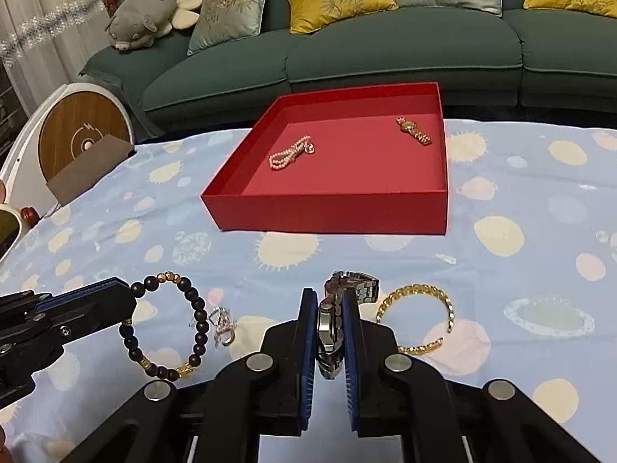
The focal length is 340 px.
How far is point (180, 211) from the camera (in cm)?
41.2
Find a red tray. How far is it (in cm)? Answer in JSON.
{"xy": [328, 214], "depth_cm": 30.0}
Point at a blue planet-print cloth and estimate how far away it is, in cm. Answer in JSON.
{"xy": [601, 238], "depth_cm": 23.0}
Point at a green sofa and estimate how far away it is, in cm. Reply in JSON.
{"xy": [437, 42], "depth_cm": 81.5}
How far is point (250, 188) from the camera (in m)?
0.407
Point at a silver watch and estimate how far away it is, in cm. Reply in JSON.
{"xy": [332, 331], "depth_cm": 11.1}
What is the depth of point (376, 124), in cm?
45.9
